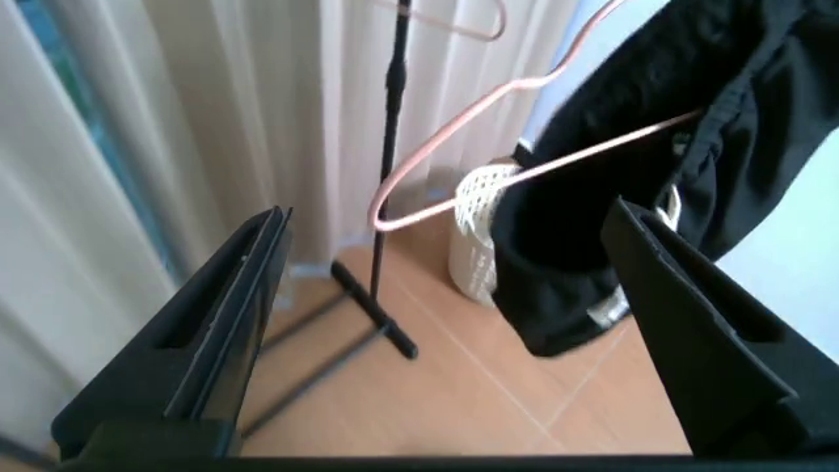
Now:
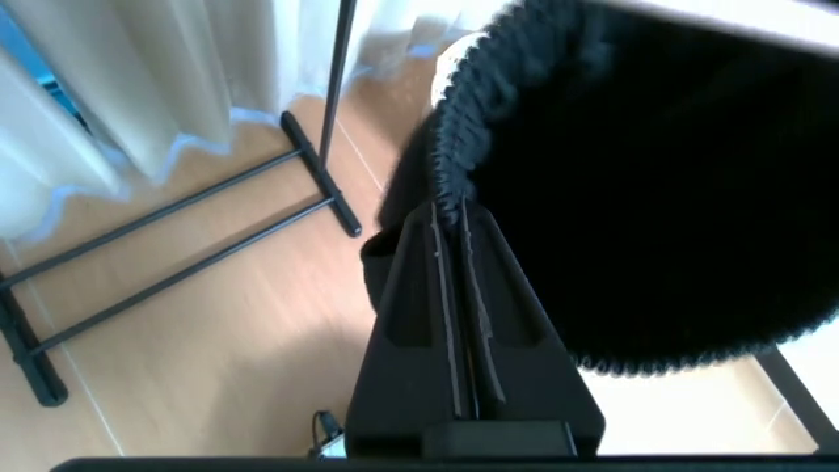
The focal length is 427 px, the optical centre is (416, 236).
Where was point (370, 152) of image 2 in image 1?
[410, 281]
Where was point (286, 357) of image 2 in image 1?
out of view
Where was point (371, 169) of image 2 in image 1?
[413, 295]
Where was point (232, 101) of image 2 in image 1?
[291, 260]
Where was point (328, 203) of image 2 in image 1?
[383, 332]
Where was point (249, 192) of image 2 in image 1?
[313, 334]
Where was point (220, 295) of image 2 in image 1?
[299, 435]
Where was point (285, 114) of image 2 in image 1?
[334, 264]
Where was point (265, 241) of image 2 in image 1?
[333, 376]
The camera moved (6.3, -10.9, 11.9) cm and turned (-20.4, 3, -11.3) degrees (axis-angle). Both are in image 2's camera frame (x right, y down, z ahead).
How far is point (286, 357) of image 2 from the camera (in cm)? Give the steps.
Same point in image 1: out of view, so can't triangulate
Depth by eye ~ 100.6 cm
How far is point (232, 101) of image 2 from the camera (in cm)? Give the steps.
Same point in image 1: (291, 260)
Lens distortion: small
With the camera's turn undone = (291, 260) rotated by (20.4, -3, 11.3) degrees = (272, 74)
Disparity in x = 272 - 232 = 40 px
Pixels from centre = 272 - 416 = -144 px
Depth = (focal length * move right - pixels from centre * move ahead) / disparity = (427 * 6.3 - (-144) * 11.9) / 40 = (2690.1 - (-1713.6)) / 40 = 4403.7 / 40 = 110.1 cm
